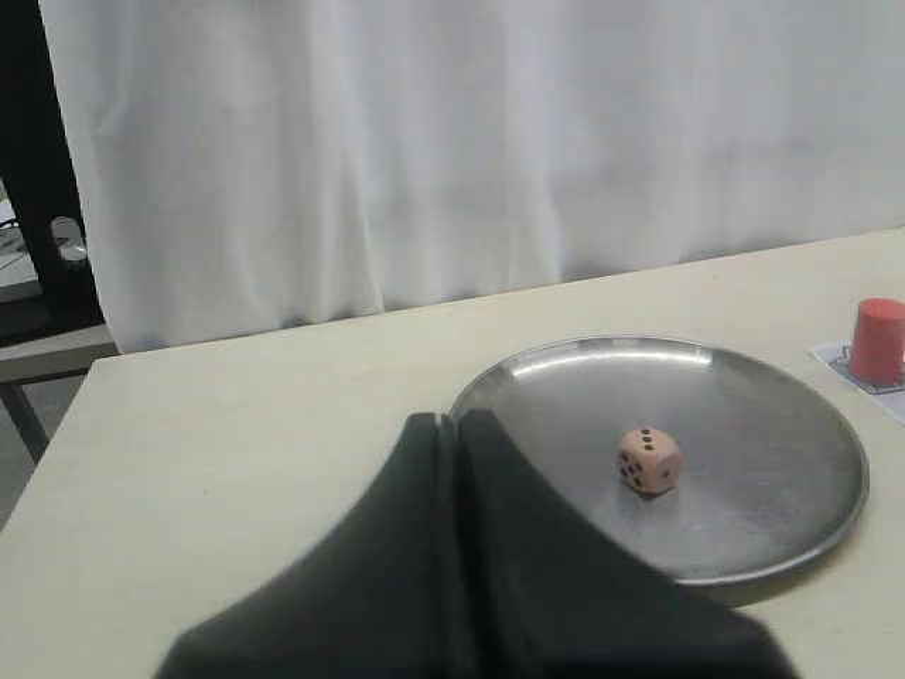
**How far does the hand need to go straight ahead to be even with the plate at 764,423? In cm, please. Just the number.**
30.5

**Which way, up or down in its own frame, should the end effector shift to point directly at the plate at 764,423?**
down

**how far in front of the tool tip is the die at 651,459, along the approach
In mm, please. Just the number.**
243

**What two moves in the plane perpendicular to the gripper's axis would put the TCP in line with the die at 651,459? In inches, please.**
4.5 to the right and 5.9 down

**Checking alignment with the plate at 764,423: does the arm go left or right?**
right

